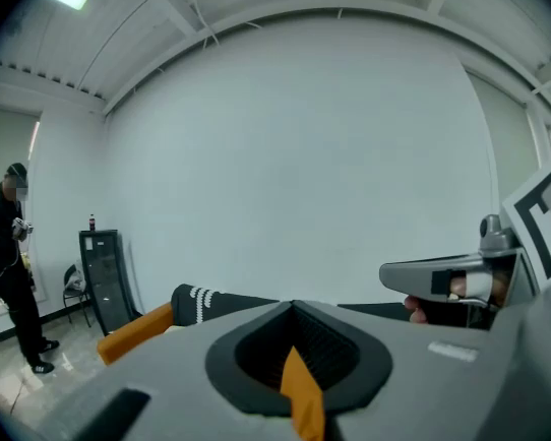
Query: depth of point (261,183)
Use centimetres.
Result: 79.5
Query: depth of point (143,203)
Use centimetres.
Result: 107.9
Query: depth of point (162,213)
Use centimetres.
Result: 101.2
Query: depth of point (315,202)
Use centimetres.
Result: 72.5
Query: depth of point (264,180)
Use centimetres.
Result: 78.9
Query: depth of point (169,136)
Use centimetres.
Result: 98.5
